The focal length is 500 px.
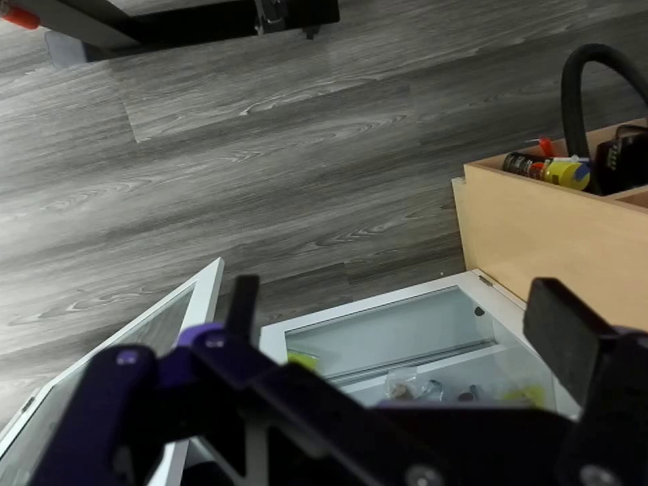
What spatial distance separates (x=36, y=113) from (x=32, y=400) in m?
0.738

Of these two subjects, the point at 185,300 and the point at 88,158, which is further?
the point at 88,158

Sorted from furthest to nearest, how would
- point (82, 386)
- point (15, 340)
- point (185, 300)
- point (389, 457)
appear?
1. point (15, 340)
2. point (185, 300)
3. point (82, 386)
4. point (389, 457)

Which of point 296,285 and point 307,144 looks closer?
point 307,144

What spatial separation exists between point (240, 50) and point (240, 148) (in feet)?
0.812

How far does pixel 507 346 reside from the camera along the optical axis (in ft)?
3.518

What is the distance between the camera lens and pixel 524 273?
1.129 metres

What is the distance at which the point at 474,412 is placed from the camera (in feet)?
0.323

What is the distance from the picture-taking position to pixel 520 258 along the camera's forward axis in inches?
44.37

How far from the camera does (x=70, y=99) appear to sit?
1.223 m

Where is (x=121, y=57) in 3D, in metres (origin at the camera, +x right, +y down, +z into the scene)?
(-0.507, -0.465, 1.217)

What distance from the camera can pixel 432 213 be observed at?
1457mm

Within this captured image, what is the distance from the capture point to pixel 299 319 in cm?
135.5

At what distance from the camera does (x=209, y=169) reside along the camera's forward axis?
132.4 centimetres

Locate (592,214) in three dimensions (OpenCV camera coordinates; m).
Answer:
(0.436, -0.045, 0.826)

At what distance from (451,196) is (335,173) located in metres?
0.348

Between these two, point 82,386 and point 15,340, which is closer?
point 82,386

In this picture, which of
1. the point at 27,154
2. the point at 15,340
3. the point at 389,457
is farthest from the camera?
the point at 15,340

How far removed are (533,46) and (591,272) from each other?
2.539ft

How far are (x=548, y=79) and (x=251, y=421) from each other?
1.527m

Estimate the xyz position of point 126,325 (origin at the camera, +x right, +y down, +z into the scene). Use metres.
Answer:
(-0.573, 0.238, 1.411)

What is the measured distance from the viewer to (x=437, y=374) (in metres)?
1.046

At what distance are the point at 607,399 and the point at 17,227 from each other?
58.37 inches
